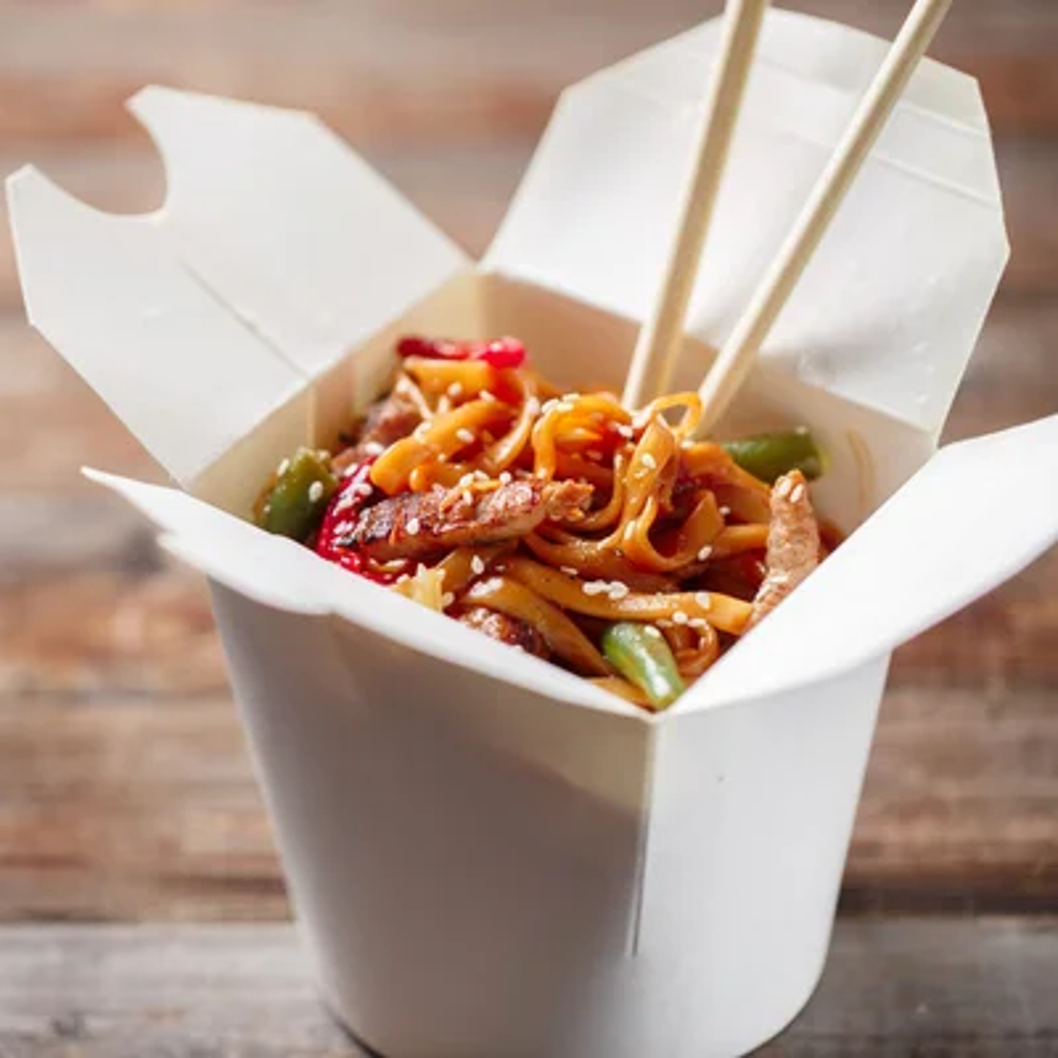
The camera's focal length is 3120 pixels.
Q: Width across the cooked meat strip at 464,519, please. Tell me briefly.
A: Around 1.0 cm across.
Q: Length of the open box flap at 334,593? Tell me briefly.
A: Roughly 9.6 cm.
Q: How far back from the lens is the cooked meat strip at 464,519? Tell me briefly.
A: 54.7 cm, roughly.
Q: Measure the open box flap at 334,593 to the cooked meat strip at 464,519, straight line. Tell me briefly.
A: Roughly 5.9 cm in a straight line.
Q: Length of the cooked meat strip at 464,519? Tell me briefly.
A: 4.4 cm, roughly.
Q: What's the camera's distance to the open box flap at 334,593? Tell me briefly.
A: It's 49.4 cm away.
